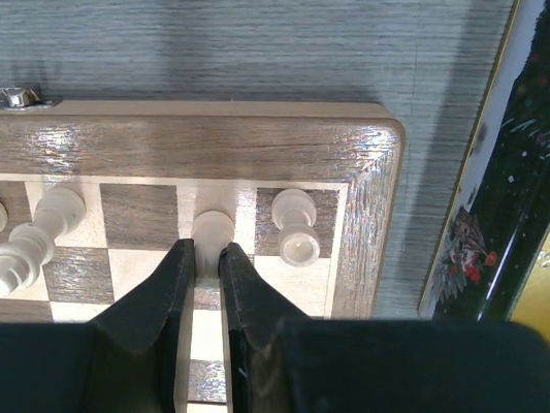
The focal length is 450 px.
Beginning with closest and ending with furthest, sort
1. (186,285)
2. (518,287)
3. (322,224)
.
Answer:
(186,285) → (518,287) → (322,224)

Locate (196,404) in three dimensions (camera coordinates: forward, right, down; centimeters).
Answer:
(22.0, -3.9, 9.9)

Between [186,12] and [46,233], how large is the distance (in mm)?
96

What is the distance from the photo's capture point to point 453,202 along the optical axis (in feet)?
0.665

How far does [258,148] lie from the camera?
16.3cm

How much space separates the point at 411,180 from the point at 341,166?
0.046 meters

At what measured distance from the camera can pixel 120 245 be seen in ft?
0.586

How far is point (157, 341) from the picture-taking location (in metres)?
0.065

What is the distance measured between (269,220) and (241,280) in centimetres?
7.3

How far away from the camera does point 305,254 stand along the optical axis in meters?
0.148

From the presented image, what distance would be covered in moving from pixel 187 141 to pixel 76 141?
0.137ft

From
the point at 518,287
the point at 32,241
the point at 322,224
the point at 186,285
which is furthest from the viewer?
the point at 322,224

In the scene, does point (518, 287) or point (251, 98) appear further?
point (251, 98)

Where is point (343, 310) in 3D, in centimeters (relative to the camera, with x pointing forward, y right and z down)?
(19.7, 2.8, 4.4)

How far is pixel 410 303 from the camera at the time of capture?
0.750ft

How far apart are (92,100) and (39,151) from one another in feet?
0.101

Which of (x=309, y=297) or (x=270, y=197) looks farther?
(x=309, y=297)

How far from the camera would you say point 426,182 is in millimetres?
200

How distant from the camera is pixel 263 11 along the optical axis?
0.541 feet

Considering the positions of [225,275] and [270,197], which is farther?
[270,197]

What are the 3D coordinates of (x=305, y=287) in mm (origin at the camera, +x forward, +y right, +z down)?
(191, 12, 34)

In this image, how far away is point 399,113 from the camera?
0.185 m

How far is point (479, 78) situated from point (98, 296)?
17.9 cm
